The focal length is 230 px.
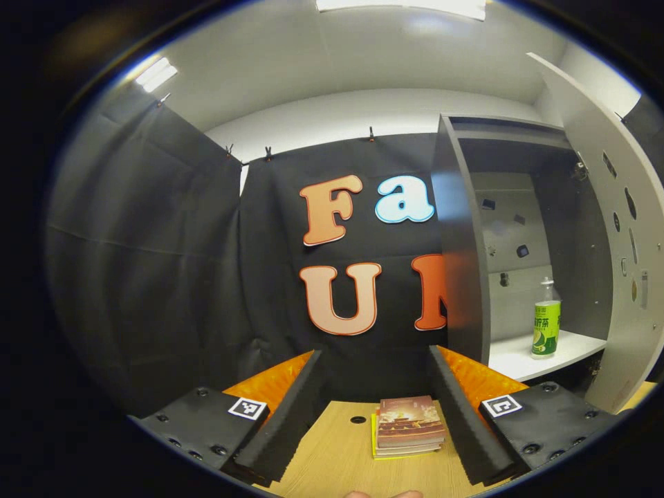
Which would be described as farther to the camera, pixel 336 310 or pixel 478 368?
pixel 336 310

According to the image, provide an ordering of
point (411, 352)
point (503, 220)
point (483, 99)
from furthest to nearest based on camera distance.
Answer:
1. point (483, 99)
2. point (411, 352)
3. point (503, 220)

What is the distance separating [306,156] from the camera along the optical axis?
3.232 feet

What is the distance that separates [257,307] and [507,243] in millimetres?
957

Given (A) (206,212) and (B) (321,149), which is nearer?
(A) (206,212)

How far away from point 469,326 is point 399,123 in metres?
1.774

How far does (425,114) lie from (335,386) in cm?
220.7

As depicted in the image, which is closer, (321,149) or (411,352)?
(411,352)

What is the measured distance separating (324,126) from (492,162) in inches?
62.95

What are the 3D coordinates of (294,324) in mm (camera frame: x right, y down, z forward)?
(-165, 351, 868)

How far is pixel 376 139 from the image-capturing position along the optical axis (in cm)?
90.1

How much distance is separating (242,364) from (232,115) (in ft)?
8.790

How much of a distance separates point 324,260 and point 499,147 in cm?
72.7

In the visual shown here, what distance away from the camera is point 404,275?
0.726 meters

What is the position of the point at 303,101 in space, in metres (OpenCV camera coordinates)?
(-0.388, -1.688, 1.766)

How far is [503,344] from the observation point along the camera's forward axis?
1.399ft

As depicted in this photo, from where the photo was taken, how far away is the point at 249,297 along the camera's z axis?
0.870 meters

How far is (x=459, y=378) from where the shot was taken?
86 millimetres

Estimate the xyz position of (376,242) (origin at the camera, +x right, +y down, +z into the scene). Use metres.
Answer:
(0.161, -0.027, 0.787)

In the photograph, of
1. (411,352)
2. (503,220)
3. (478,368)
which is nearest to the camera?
(478,368)

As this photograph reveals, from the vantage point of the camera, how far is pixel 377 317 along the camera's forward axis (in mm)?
740

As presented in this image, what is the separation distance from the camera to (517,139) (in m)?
0.321

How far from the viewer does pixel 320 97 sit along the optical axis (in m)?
1.728
